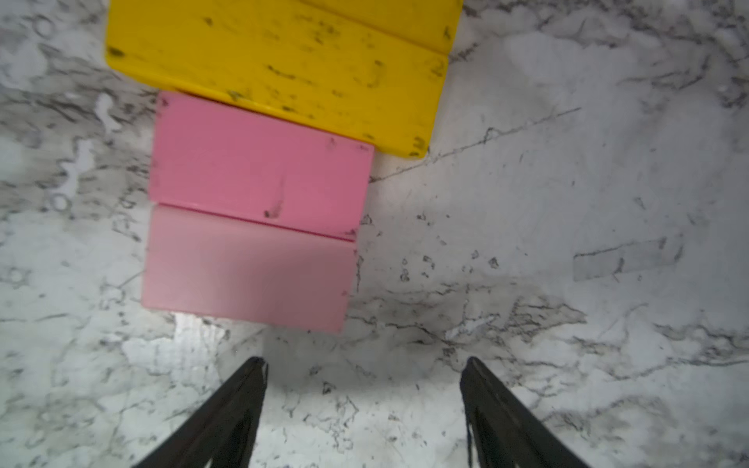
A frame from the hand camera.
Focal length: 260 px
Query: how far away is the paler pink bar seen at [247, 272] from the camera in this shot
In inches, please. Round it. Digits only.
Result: 3
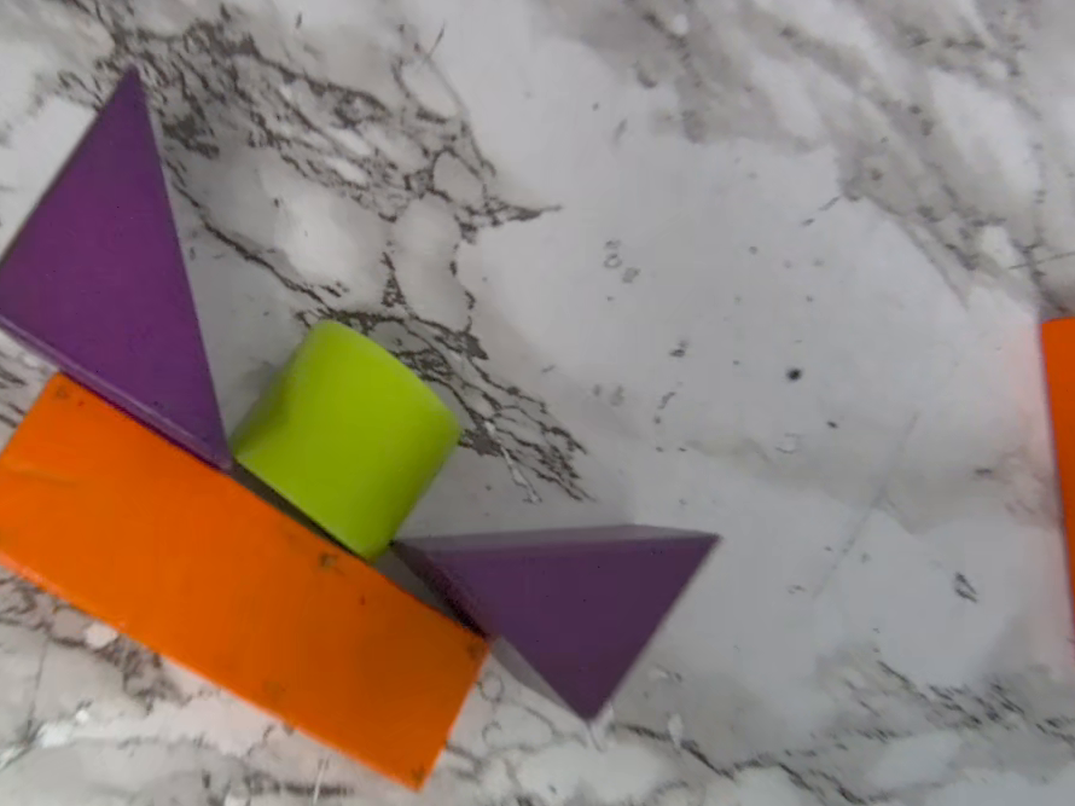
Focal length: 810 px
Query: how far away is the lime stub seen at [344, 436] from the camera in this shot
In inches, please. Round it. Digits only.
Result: 6
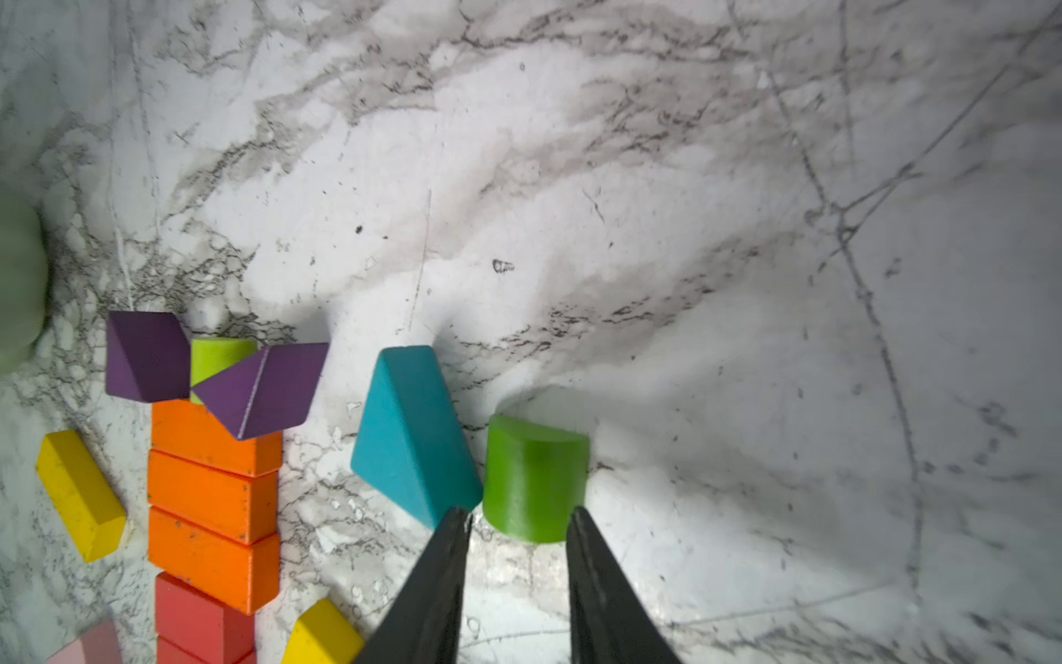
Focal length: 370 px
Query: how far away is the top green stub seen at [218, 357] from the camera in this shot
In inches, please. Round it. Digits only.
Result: 7
